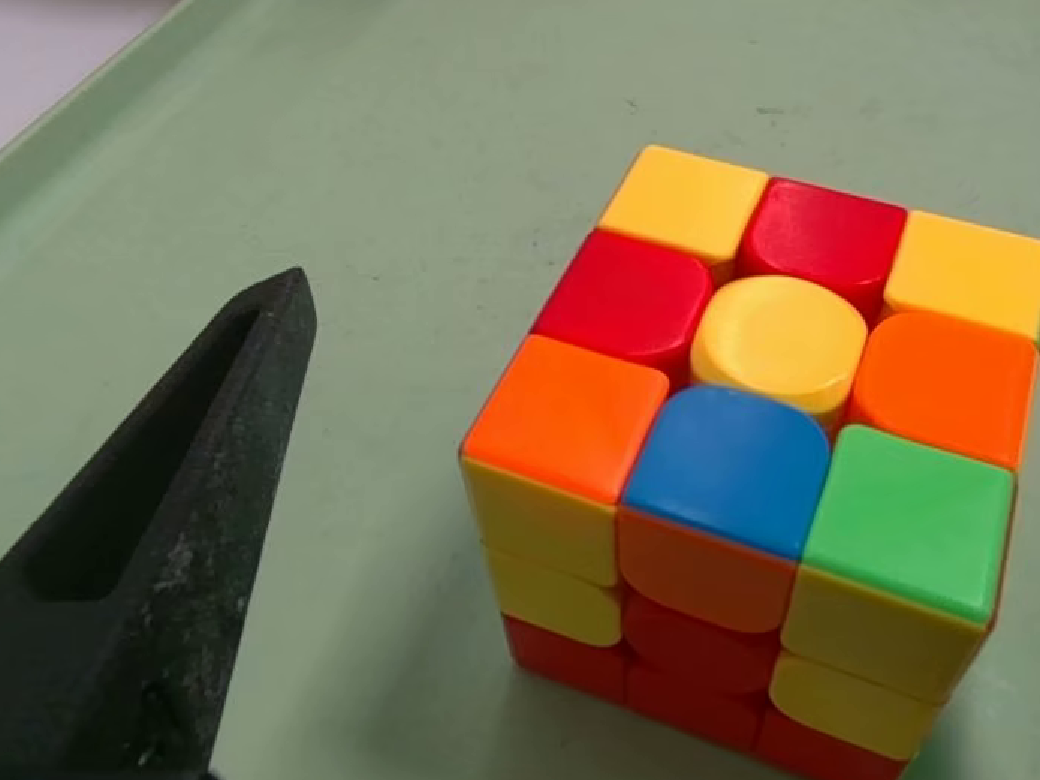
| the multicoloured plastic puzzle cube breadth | 5.5 centimetres |
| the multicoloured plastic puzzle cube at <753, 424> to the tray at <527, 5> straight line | 19.2 centimetres |
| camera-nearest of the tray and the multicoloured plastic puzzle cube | The multicoloured plastic puzzle cube |
